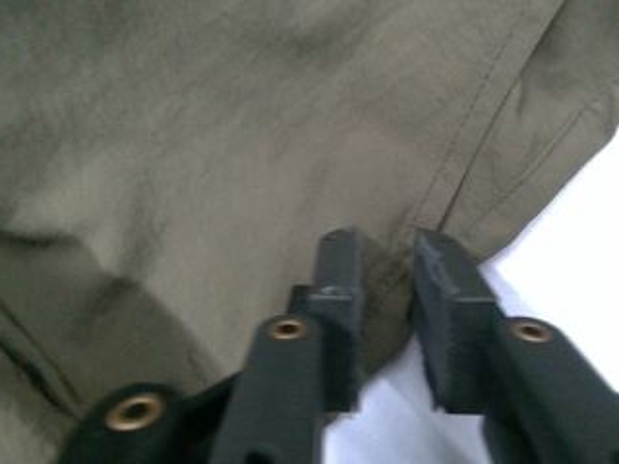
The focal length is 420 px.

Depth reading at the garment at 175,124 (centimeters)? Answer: approximately 12.2 cm
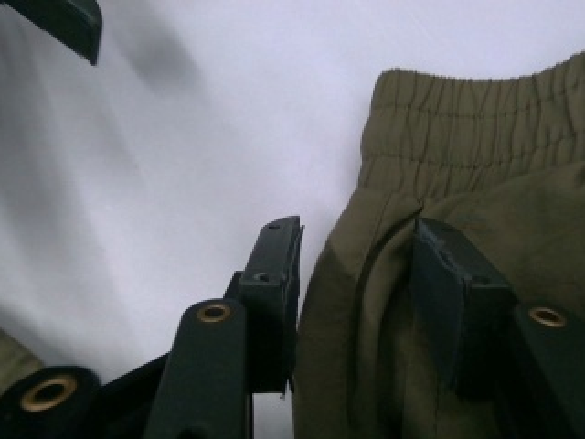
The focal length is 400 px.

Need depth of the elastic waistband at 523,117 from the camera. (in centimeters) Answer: approximately 11.7 cm
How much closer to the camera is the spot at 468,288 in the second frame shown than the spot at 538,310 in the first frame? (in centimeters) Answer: 6.1 cm
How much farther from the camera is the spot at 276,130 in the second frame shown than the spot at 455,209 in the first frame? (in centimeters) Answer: 4.1 cm
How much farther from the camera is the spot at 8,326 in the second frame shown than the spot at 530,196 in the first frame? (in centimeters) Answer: 2.5 cm
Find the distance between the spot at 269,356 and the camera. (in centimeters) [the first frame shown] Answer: approximately 6.4 cm
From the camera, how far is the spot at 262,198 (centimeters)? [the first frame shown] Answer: approximately 11.6 cm
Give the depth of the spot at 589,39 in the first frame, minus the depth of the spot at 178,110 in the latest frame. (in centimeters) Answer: -3.5 cm
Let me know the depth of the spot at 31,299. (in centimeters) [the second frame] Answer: approximately 13.9 cm
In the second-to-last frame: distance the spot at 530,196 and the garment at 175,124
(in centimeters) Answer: approximately 10.2 cm
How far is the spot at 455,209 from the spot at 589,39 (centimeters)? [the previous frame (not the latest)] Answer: approximately 7.7 cm
